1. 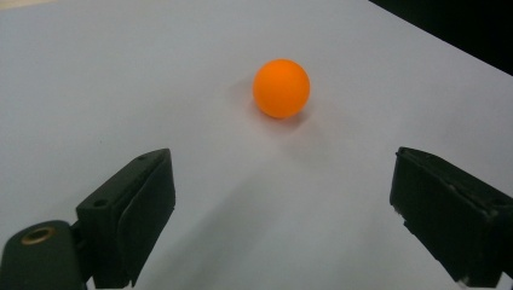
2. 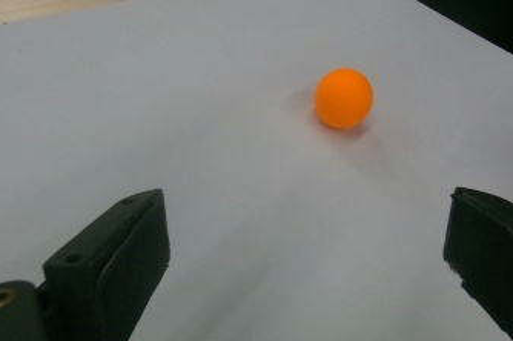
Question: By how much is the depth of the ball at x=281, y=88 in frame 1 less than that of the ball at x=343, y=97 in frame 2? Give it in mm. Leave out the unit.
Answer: 46

